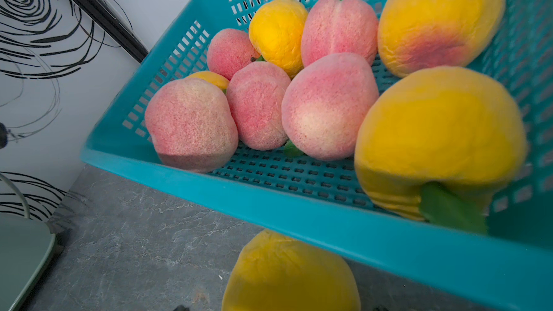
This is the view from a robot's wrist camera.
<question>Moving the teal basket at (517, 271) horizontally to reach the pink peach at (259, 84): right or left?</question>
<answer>Left.</answer>
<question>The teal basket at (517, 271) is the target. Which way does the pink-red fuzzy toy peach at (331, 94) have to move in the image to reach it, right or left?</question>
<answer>Right.</answer>
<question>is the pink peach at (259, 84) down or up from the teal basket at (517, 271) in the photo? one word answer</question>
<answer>Up.</answer>
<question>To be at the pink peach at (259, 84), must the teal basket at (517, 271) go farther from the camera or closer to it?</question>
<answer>Farther.</answer>
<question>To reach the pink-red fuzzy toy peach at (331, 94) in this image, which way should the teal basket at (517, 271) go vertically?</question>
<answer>Up.</answer>
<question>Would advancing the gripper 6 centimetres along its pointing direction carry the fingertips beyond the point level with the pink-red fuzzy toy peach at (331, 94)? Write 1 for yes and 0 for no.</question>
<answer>0</answer>
